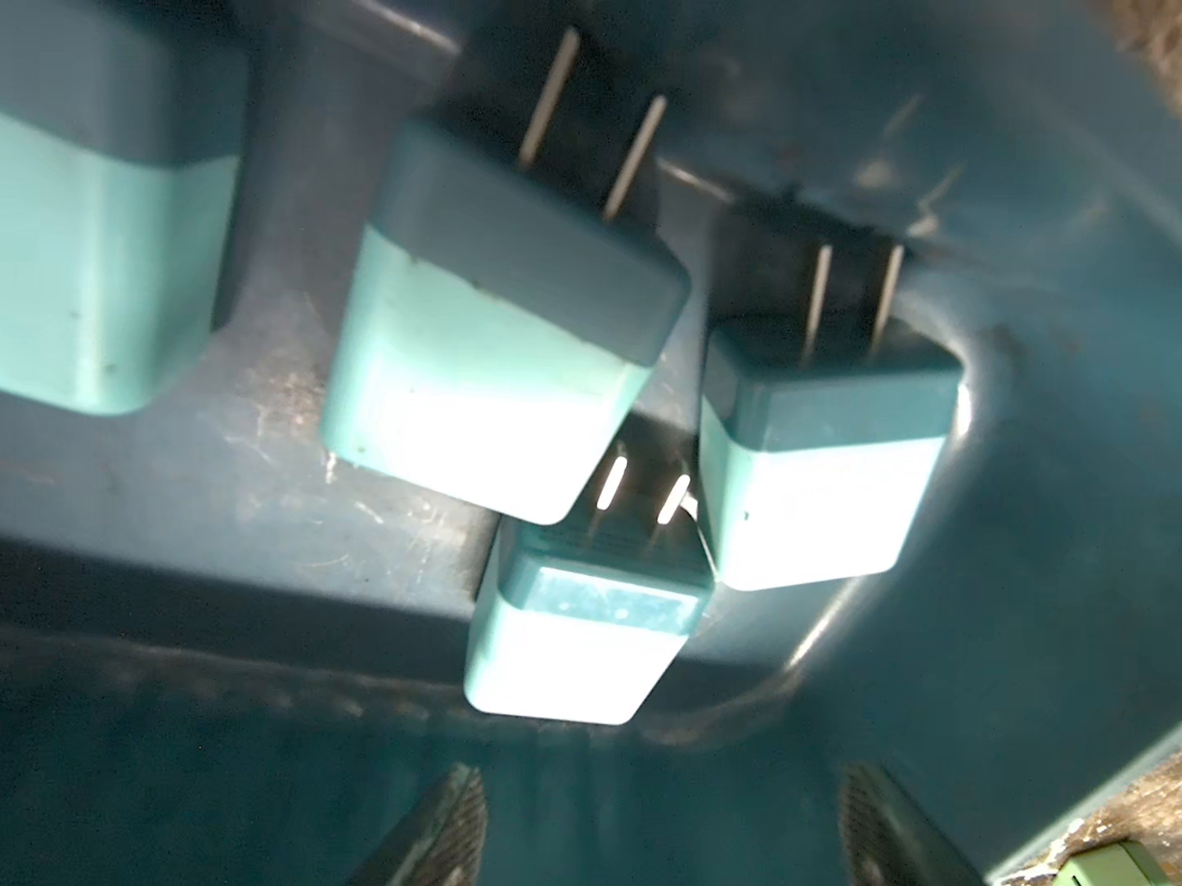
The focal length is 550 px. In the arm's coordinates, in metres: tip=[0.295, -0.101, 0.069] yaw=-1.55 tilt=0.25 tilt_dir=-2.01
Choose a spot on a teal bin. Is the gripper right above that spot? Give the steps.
Teal bin: at (59, 110)
Where the gripper would land: (631, 671)
Gap right in the image ≈ -0.054 m
Gap up in the image ≈ 0.093 m
Image right, in the arm's axes = (cos(yaw), sin(yaw)) = (cos(-1.55), sin(-1.55)) = (0.021, -1.000)
Image up, in the arm's axes = (-sin(yaw), cos(yaw)) = (1.000, 0.021)
Move = gap right × image right + gap up × image up = -0.054 × (0.021, -1.000) + 0.093 × (1.000, 0.021) = (0.092, 0.056) m
New position = tip + move = (0.295, -0.101) + (0.092, 0.056) = (0.387, -0.045) m
Length of the move = √(0.092² + 0.056²) = 0.108 m
Lined up (within 0.02 m)? 0.108 ≥ 0.02, so no
